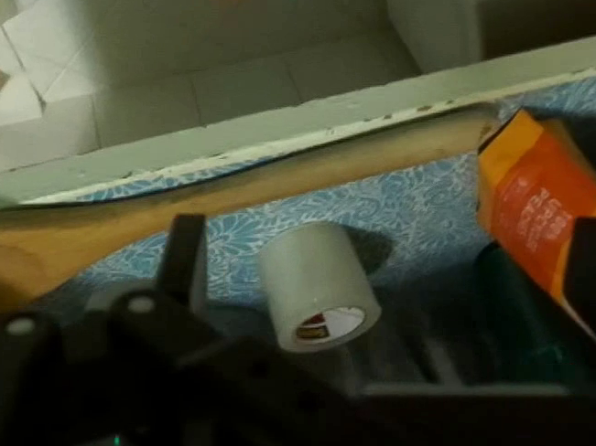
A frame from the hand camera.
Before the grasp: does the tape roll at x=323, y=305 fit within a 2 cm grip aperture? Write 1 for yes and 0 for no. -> 0
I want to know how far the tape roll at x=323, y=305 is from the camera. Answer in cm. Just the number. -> 33.7
